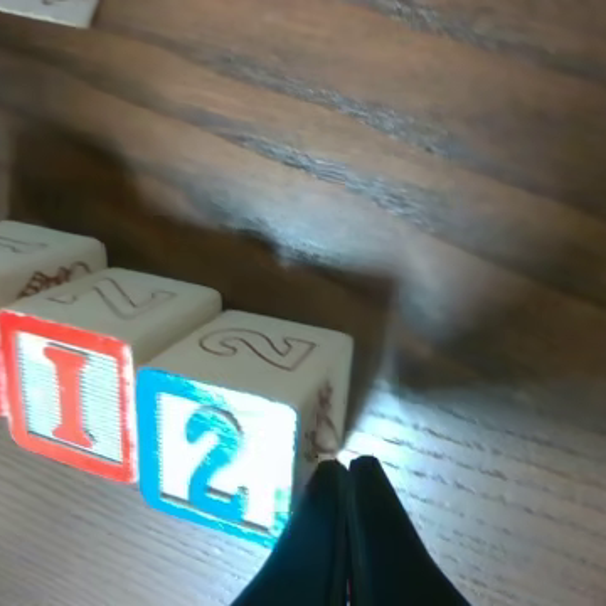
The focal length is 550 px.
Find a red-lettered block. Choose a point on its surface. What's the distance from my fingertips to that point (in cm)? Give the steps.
Where the fingertips would meet: pixel (338, 501), depth ~ 9.5 cm
Red-lettered block: pixel (88, 329), depth ~ 9.7 cm
Forward = object depth - fingertip depth = 9.7 - 9.5 = 0.2 cm
Right of the fingertips ~ -4.4 cm
Down from the fingertips ~ -3.0 cm
Straight-line distance = sqrt(forward**2 + right**2 + down**2) = sqrt(0.2**2 + (-4.4)**2 + (-3.0)**2) = 5.3 cm
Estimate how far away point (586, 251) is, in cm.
9.1
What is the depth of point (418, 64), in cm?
9.0
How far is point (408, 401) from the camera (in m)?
0.110
